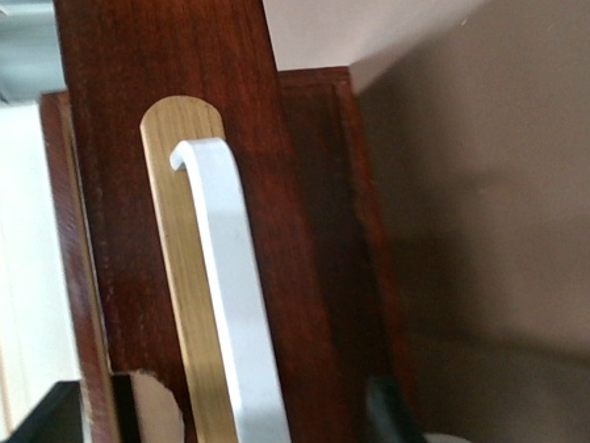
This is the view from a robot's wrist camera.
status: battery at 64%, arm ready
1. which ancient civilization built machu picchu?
the inca built machu picchu.
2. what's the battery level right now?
the battery is at 64%.
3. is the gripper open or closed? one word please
open
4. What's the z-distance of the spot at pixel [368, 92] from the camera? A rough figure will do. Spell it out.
thirteen inches
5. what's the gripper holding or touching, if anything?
it doesn't look like it's holding anything.
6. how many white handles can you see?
just one
